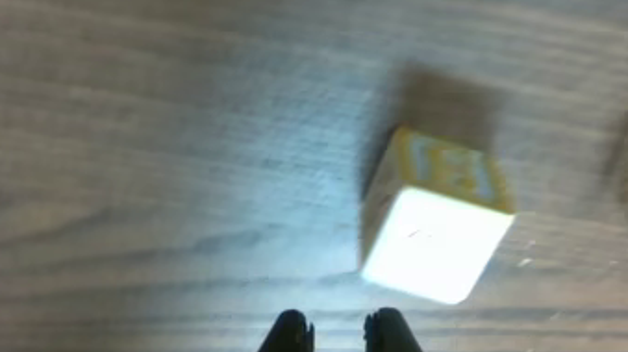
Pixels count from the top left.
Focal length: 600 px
Could you figure out which of the spot at pixel (625, 310) and the spot at pixel (389, 154) is farther away? Answer: The spot at pixel (625, 310)
distance camera the spot at pixel (49, 317) Answer: 8.6 inches
What's the depth to the spot at pixel (113, 301)? Answer: 8.3 inches
